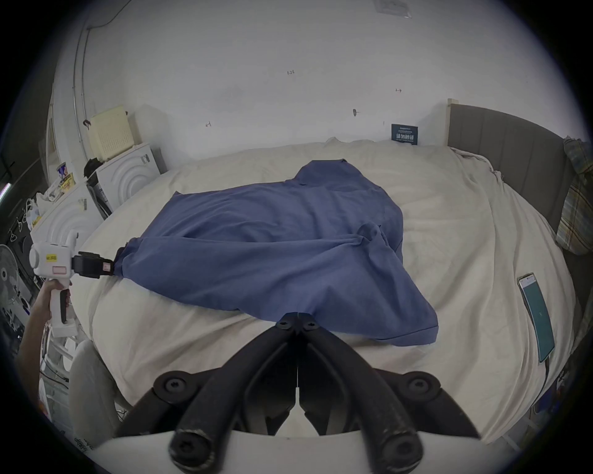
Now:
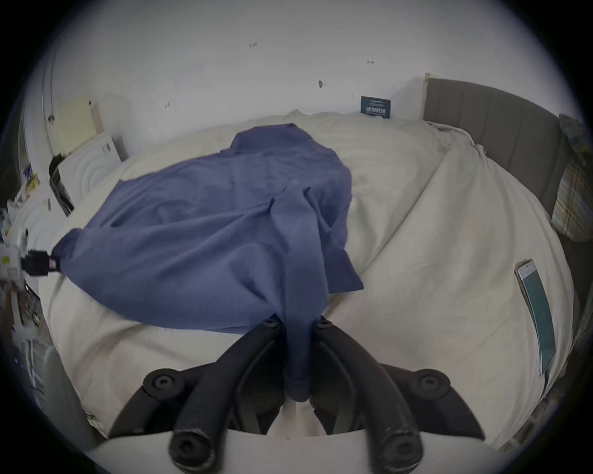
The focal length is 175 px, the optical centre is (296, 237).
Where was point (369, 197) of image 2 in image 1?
[415, 230]
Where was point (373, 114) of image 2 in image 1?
[403, 141]
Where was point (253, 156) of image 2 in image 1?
[320, 189]
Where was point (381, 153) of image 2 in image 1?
[418, 190]
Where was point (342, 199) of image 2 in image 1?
[398, 234]
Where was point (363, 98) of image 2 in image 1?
[393, 126]
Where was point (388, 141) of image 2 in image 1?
[422, 175]
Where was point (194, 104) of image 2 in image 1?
[235, 125]
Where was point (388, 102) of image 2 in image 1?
[416, 128]
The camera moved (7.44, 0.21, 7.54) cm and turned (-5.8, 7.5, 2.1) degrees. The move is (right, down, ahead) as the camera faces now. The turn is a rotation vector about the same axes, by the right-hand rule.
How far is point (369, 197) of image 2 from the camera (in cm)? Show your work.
In image 1: (415, 230)
Lens distortion: too large to triangulate
Depth by eye ≈ 19.3 cm
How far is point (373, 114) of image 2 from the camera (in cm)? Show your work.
In image 1: (403, 141)
Lens distortion: too large to triangulate
Depth by eye ≈ 76.6 cm
